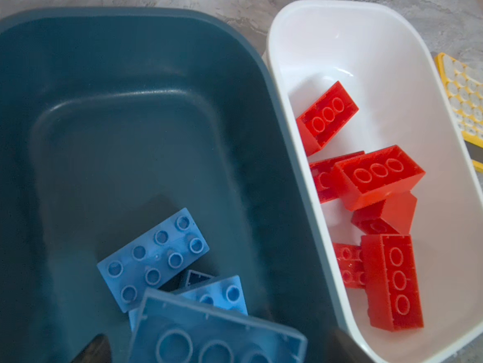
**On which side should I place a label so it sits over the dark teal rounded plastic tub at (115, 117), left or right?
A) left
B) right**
A

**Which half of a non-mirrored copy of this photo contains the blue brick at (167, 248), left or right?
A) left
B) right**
A

